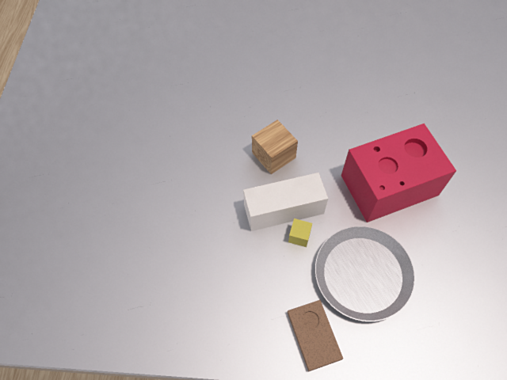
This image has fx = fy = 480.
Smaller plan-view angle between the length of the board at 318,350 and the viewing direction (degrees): 17
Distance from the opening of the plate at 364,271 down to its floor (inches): 0.5
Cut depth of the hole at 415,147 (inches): 0.4
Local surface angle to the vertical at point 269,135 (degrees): 90
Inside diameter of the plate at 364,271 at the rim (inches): 5.3
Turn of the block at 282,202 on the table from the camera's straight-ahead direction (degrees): 77
